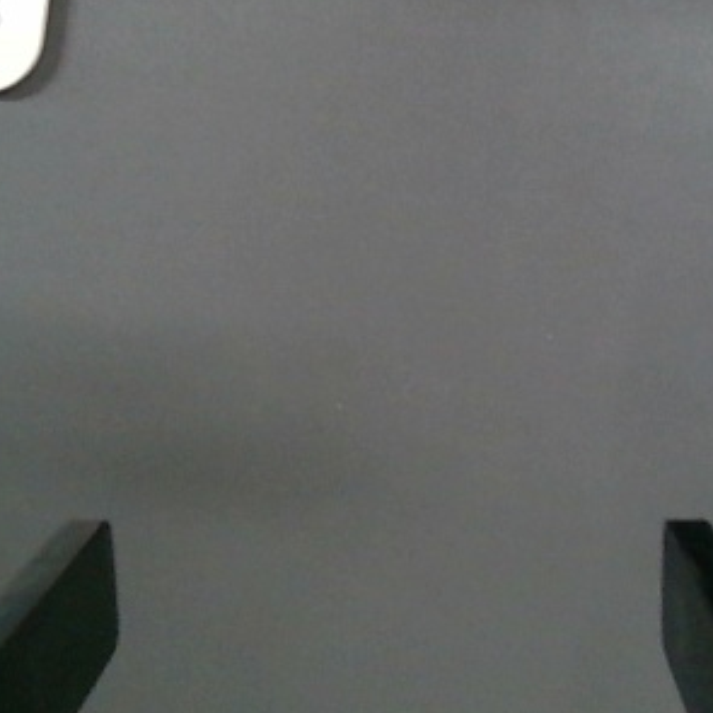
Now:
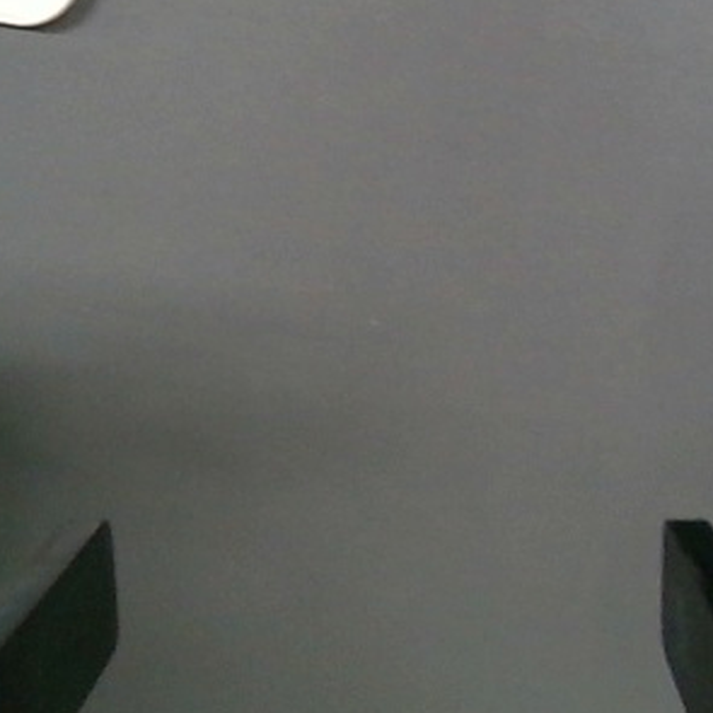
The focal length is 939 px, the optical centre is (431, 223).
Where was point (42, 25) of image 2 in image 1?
[0, 92]
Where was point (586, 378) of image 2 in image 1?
[556, 465]
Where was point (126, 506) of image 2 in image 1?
hidden
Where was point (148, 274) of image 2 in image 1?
[103, 352]
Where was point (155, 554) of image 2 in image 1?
hidden
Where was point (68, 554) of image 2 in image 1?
on the gripper
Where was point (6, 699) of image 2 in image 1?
on the gripper
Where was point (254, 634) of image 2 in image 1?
out of view
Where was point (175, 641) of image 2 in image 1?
out of view
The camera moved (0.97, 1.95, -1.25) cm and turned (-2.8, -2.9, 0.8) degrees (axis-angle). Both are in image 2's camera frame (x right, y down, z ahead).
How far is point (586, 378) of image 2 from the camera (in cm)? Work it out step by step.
Same point in image 1: (556, 465)
Lens distortion: small
With the camera's turn undone = (556, 465) rotated by (2.8, 2.9, -0.8) degrees = (606, 416)
Parallax in y = 416 − 378 = 38 px
Pixels from centre = 416 − 223 = 193 px
Depth = (focal length × move down − pixels from centre × move ahead) / parallax = (939 × 1.95 − 193 × (-1.25)) / 38 = (1831.05 − (-241.25)) / 38 = 2072.3 / 38 = 54.5 cm
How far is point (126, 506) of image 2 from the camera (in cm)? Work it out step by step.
Same point in image 1: hidden, so can't triangulate
Depth by eye ≈ 58.2 cm
